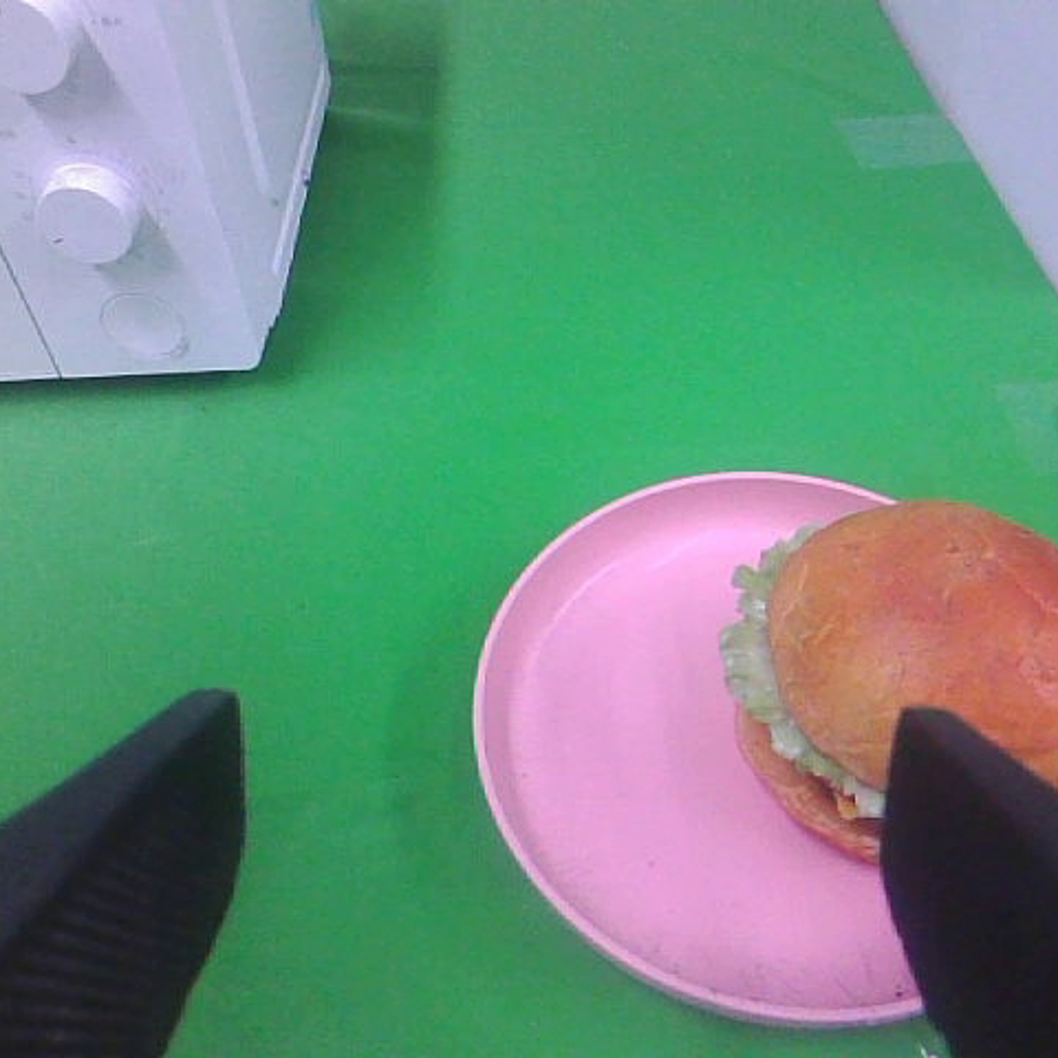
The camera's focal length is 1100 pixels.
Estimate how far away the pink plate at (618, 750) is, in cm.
40.5
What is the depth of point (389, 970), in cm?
34.8
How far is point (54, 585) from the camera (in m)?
0.453
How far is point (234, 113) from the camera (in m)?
0.484
